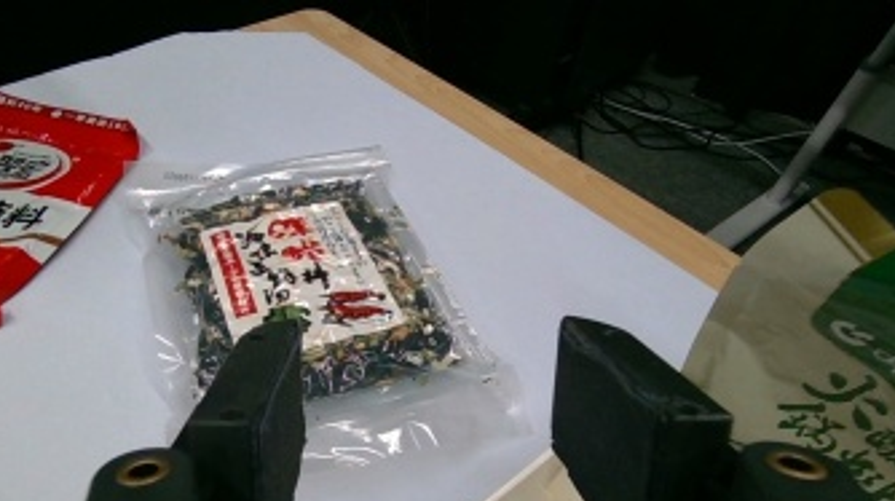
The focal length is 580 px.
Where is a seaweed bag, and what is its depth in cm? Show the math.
Pixel: (282, 242)
Opposite edges: (160, 330), (443, 281)
Apparent size = sqrt((443 - 160)**2 + (330 - 281)**2) = 287 px
Actual size ~ 17.4 cm
Depth = focal length * actual size / apparent size = 580 * 17.4 / 287 = 35.2 cm
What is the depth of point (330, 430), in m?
0.294
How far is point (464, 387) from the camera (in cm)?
31.7
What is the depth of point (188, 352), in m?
0.320
